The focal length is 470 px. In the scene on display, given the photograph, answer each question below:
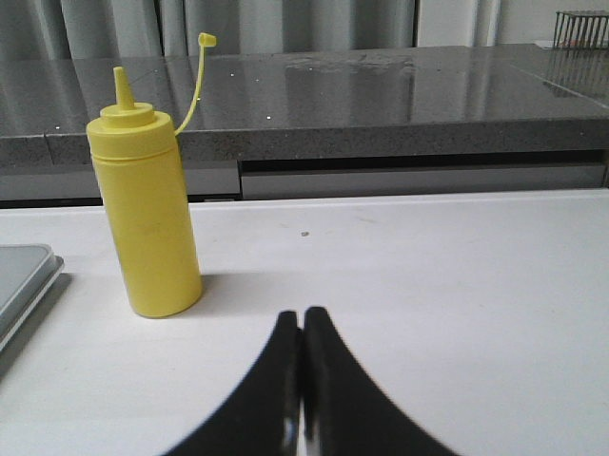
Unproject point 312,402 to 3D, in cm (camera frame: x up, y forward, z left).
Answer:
(-3.4, 8.6, -0.2)

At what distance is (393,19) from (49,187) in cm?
84.7

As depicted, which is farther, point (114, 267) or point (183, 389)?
point (114, 267)

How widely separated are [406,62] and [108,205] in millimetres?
735

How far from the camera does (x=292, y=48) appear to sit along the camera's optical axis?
3.685 feet

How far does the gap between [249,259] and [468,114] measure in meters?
0.326

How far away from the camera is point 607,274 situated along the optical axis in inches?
17.10

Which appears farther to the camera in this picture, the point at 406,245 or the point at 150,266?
the point at 406,245

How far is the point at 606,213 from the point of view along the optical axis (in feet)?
1.767

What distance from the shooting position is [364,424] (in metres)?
0.068

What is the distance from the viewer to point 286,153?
0.570 metres

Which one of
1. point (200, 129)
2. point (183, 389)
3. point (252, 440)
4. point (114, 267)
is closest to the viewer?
point (252, 440)

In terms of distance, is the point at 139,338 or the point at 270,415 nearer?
the point at 270,415

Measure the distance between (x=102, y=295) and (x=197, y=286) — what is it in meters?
0.092

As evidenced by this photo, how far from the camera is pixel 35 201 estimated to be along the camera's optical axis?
2.031 feet

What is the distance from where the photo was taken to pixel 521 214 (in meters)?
0.544

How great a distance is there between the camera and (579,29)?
3.186ft

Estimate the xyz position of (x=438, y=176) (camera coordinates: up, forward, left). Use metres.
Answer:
(0.052, 0.597, -0.174)

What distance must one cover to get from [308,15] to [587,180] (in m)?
0.761

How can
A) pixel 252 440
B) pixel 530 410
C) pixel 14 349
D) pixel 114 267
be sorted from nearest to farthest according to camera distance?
pixel 252 440 → pixel 530 410 → pixel 14 349 → pixel 114 267

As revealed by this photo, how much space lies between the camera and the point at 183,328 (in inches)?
15.32

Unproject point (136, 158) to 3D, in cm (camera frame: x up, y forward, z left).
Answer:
(4.1, 33.1, 11.6)

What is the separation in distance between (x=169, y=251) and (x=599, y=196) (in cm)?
51.4
